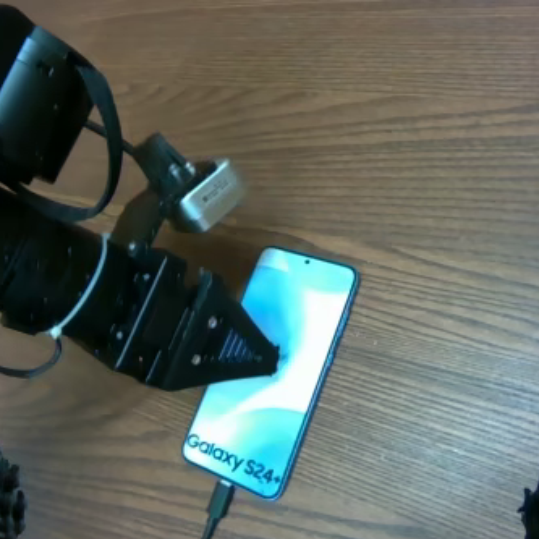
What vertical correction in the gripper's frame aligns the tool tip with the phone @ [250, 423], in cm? down 15.2 centimetres
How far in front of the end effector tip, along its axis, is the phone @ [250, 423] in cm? 20.5 centimetres
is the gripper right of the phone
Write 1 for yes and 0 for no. 1
